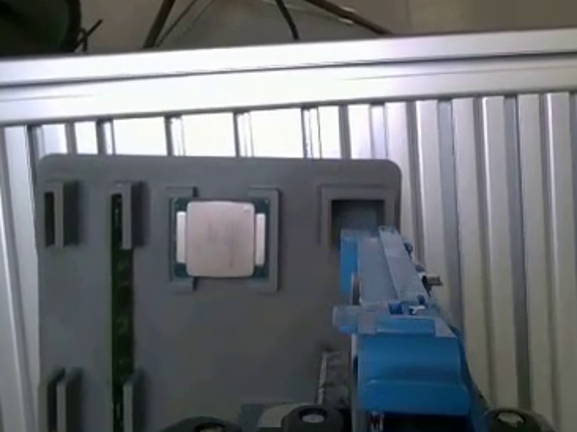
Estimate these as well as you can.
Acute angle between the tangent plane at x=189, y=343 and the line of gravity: 89°
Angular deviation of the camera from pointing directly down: 7°
